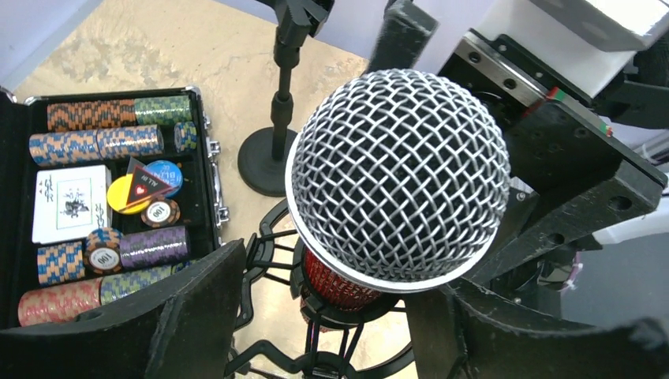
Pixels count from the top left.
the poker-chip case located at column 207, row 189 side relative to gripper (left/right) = Left
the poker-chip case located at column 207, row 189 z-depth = 42.1cm
